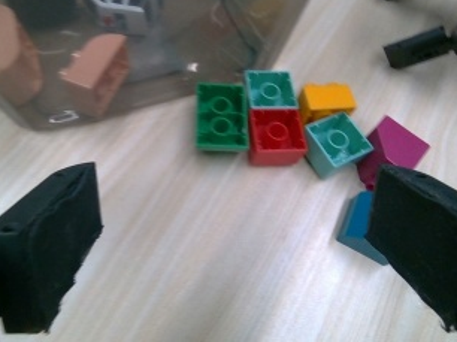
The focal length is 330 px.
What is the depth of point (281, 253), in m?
0.192
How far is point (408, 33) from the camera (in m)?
0.290
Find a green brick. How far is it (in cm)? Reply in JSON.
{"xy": [223, 117], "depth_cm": 20.9}
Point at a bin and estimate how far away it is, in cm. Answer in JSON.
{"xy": [24, 12], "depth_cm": 13.1}
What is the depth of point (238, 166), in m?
0.216
